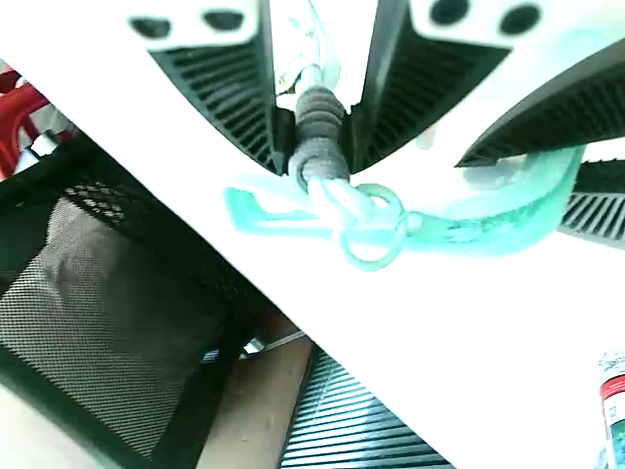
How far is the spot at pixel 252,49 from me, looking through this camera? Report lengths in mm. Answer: 85
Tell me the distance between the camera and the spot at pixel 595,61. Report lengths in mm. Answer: 132
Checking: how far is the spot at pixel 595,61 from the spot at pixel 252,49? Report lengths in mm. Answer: 110
